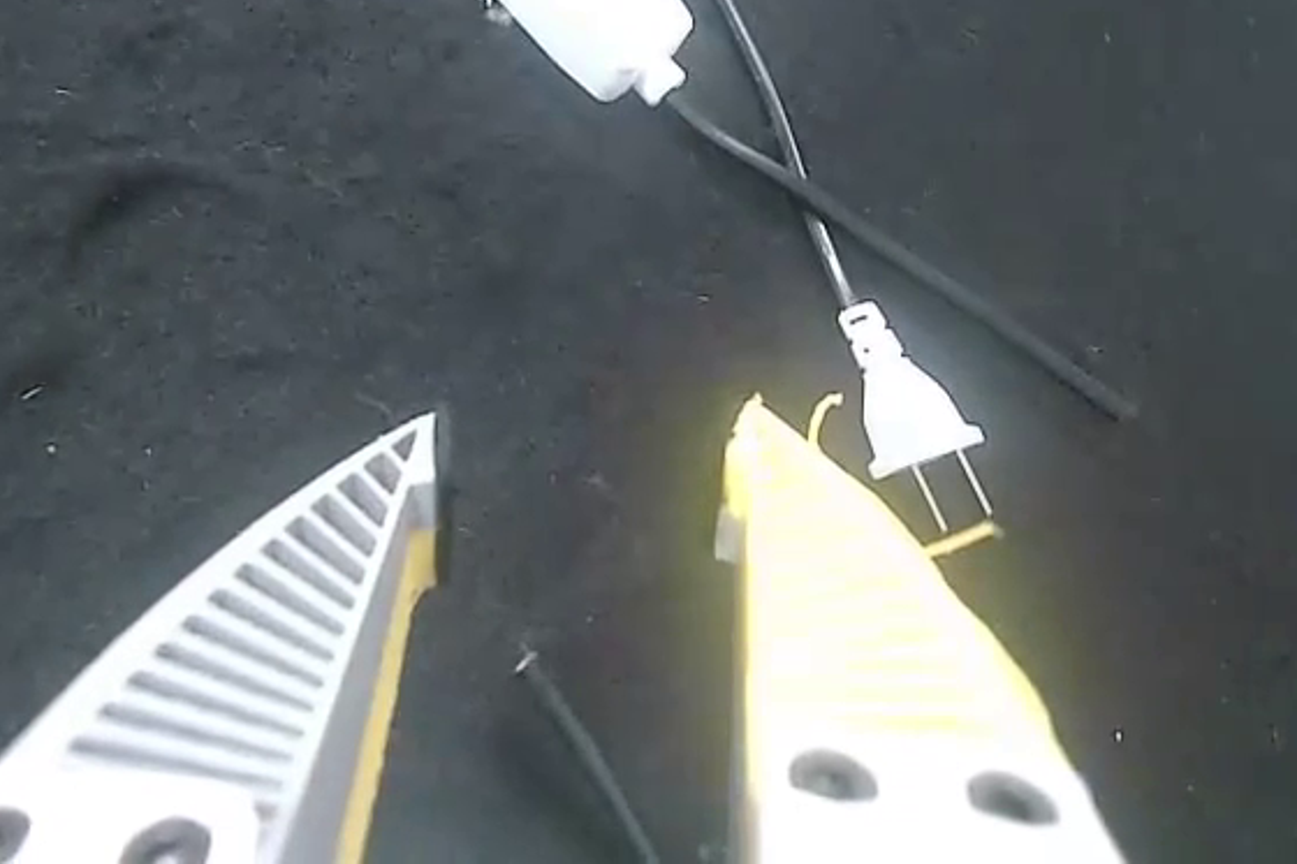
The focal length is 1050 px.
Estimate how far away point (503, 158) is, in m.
0.250
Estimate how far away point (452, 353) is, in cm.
22.2
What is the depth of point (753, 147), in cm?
27.1
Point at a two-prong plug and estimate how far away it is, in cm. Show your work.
Position in the image: (909, 413)
Edges: (871, 447), (943, 388)
Apparent size = sqrt((943 - 871)^2 + (447 - 388)^2) = 93 px
Real size: about 2.3 cm
Depth = focal length * real size / apparent size = 1050 * 2.3 / 93 = 26.0 cm
